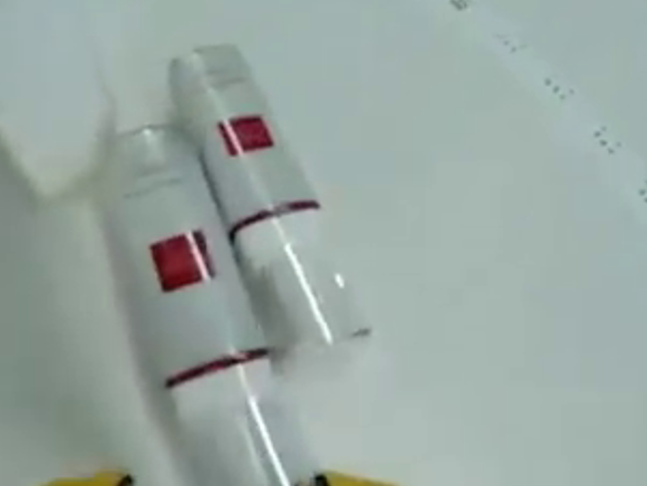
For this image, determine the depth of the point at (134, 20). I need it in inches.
Roughly 7.9 inches
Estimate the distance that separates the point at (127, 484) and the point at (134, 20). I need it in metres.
Roughly 0.216 metres
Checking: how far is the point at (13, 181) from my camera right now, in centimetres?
Roughly 14.6 centimetres
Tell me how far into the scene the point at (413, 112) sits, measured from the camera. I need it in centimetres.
Roughly 20.1 centimetres
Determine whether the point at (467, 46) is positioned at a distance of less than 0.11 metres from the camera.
No
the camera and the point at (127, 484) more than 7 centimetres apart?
Yes
